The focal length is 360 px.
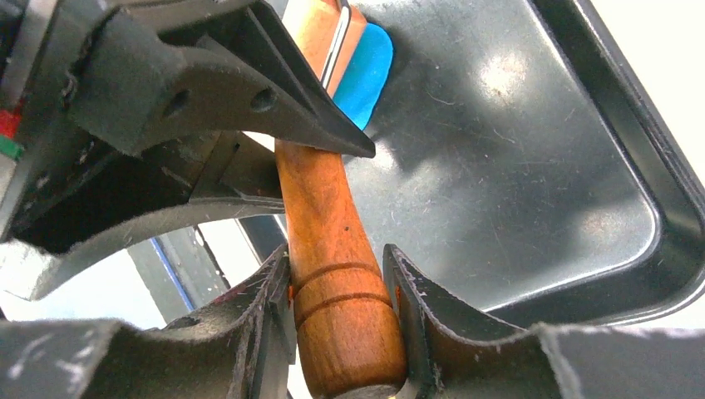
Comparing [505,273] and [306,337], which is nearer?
[306,337]

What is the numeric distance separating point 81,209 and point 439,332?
0.319 ft

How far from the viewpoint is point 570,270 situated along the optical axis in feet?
0.621

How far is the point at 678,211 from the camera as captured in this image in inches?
6.00

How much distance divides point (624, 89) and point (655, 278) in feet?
0.291

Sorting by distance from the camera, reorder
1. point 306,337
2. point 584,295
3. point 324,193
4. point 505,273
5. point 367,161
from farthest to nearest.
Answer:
1. point 367,161
2. point 505,273
3. point 584,295
4. point 324,193
5. point 306,337

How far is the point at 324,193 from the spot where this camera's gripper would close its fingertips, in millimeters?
33

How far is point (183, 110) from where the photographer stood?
7.5cm

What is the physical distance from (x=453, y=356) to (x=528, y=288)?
173 millimetres

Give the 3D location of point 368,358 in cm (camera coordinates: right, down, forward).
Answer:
(0.4, 3.9, 9.0)

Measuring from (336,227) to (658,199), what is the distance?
0.152 m

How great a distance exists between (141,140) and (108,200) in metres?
0.049

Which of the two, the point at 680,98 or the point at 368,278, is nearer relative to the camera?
the point at 368,278

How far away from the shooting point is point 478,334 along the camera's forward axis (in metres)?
0.064

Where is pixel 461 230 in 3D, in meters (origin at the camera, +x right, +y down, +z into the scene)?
(0.064, 0.017, 0.212)

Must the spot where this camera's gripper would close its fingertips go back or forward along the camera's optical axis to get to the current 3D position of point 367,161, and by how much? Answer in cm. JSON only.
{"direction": "forward", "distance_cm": 8.2}

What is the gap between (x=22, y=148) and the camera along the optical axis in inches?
2.57

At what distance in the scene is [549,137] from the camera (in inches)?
7.06

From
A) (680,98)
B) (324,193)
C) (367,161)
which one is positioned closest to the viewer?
(324,193)

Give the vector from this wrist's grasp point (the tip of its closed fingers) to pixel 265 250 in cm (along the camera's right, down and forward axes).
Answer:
(-6.4, 1.7, 13.2)

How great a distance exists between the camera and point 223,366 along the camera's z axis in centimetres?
5.7

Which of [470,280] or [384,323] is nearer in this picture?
[384,323]

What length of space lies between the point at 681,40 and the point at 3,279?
24.4 cm

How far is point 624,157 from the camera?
166 millimetres

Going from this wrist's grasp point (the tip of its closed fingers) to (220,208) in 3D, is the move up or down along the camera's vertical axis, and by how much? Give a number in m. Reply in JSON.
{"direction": "up", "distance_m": 0.018}

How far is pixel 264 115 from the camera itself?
0.105 meters

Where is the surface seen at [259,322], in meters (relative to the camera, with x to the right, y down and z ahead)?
(-0.021, 0.027, 0.079)
